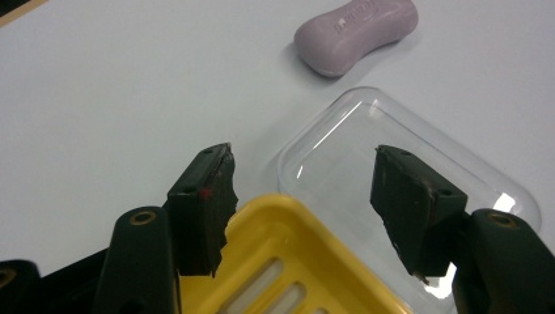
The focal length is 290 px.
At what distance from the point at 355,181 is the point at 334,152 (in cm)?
2.4

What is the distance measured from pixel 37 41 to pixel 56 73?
49 mm

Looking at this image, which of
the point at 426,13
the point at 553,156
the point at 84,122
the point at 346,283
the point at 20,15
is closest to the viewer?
the point at 346,283

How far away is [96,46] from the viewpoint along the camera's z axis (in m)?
0.24

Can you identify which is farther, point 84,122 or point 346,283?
point 84,122

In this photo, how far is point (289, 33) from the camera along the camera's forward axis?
237 millimetres

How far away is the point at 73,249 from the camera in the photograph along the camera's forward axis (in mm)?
175

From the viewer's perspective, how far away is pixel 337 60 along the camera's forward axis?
0.644 ft

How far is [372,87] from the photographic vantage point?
0.692 ft

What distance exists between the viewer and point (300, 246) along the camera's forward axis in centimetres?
15.4

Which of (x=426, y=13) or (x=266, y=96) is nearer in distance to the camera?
(x=266, y=96)

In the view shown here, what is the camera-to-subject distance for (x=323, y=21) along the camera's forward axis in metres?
0.20

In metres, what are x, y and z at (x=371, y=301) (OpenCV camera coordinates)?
(0.042, 0.064, 0.126)

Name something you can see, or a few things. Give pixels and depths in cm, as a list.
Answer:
- soap [356, 33]: 19.9 cm
- dish [288, 261]: 15.6 cm

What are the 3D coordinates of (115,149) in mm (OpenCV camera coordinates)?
(-116, -5, 202)

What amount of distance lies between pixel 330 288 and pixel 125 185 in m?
0.15

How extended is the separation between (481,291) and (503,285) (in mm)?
12

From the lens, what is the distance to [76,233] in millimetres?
179
